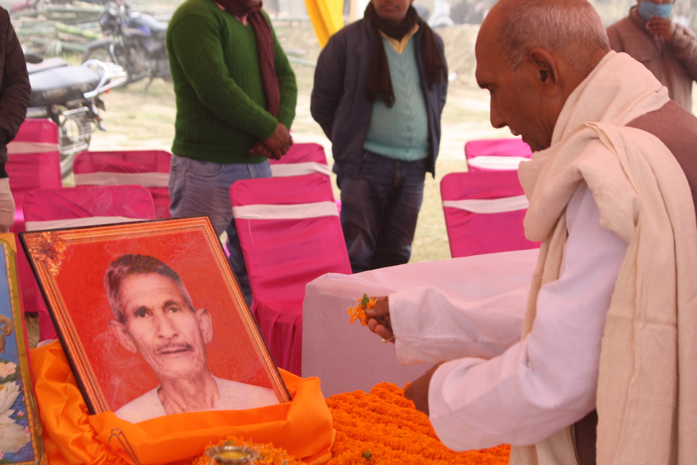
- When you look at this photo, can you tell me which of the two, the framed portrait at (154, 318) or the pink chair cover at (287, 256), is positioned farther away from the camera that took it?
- The pink chair cover
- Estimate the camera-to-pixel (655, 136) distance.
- ~1.69 meters
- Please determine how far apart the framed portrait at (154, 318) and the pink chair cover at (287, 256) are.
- ~1.43 meters
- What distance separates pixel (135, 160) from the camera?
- ~4.87 meters
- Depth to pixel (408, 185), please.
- ~4.31 meters
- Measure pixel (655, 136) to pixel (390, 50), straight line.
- ~2.65 meters
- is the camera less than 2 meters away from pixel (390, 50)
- No
